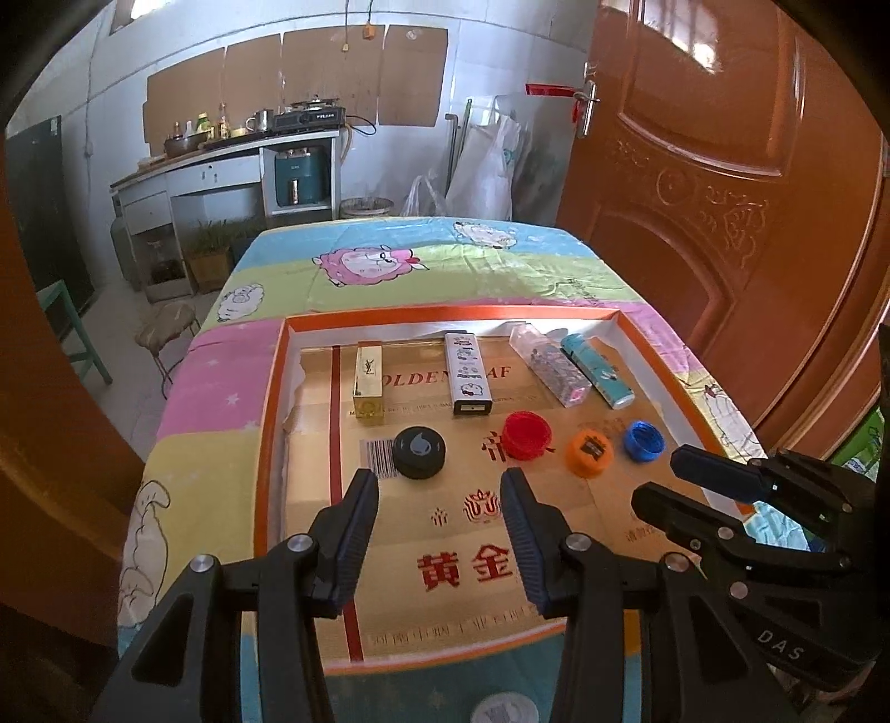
3D distance between the kitchen counter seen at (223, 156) and the black cap seen at (420, 452): 161.6 cm.
the desk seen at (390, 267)/the orange-rimmed tray closer to camera: The orange-rimmed tray.
the black cap distance to camera: 18.4 cm.
width (the black cap): 3.0 cm.
camera-to-kitchen counter distance: 99.0 cm.
